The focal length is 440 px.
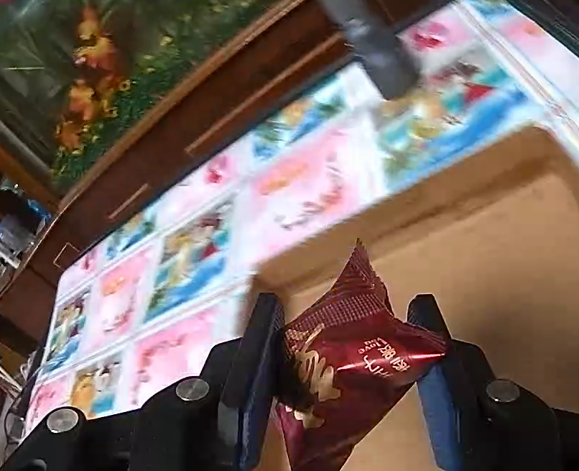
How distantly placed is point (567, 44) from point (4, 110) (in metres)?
1.640

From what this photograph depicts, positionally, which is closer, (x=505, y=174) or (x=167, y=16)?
(x=505, y=174)

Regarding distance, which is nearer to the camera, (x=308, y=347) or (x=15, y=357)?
(x=308, y=347)

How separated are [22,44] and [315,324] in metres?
1.498

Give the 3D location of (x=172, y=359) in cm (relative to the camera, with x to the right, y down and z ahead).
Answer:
(-10.5, 11.0, 37.4)

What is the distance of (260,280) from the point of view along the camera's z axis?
29.8cm

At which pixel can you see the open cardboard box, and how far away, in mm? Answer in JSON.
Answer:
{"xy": [493, 241], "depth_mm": 227}

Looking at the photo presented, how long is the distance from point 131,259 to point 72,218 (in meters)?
1.083

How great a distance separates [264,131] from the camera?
51.5 cm

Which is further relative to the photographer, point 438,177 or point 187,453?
point 438,177

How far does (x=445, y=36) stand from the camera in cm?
39.0

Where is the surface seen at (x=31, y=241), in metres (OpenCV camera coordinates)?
(-1.009, 0.048, 1.511)

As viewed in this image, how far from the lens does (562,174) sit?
209 millimetres

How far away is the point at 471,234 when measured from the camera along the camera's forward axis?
0.241 m

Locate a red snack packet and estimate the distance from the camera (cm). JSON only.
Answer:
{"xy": [342, 364], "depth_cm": 9.5}

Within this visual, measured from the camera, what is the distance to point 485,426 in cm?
7.3

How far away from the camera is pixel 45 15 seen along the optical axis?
1087 mm

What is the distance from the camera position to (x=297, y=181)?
412 mm
